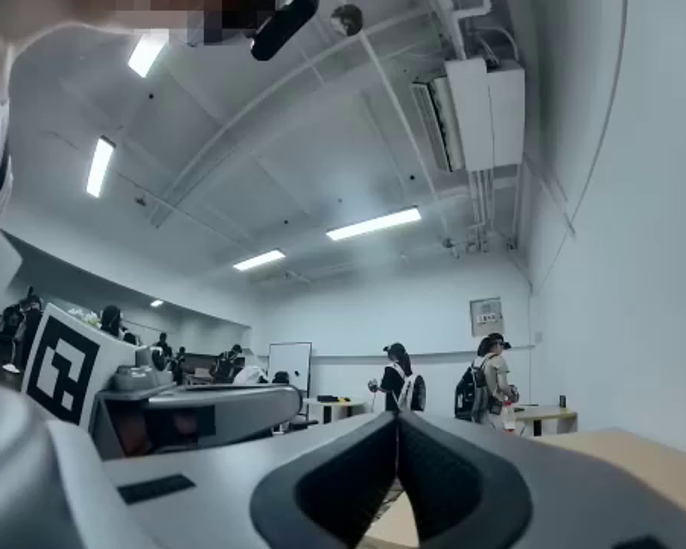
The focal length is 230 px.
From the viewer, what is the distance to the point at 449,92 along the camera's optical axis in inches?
51.49

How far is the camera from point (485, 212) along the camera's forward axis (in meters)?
2.512

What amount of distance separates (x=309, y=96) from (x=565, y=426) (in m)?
3.965

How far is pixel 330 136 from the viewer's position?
7.744 feet

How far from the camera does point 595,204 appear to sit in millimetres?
796

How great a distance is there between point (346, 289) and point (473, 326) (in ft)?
7.680

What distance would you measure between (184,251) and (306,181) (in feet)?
9.768

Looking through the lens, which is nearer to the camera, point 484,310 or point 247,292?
point 484,310

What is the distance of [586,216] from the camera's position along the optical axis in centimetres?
92.1

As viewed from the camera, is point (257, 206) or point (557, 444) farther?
point (257, 206)

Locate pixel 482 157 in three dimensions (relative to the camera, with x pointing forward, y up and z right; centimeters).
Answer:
(163.2, 104.2, 113.6)

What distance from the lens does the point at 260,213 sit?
3665 millimetres

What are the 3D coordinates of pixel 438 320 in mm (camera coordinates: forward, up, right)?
(3170, -678, 1414)

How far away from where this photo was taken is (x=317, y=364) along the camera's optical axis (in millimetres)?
4078

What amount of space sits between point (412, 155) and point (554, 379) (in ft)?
9.769

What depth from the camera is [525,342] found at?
7.639 feet

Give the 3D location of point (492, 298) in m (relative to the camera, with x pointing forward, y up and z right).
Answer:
(2.820, -0.324, 2.112)

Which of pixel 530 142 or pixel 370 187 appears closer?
pixel 530 142

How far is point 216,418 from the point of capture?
135 millimetres

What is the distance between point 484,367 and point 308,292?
3.755 metres

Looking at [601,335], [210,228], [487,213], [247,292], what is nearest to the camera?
[601,335]

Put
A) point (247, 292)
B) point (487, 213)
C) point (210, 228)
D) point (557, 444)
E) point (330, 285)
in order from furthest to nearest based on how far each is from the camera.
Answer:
point (247, 292) → point (330, 285) → point (210, 228) → point (487, 213) → point (557, 444)

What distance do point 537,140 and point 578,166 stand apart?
899 millimetres
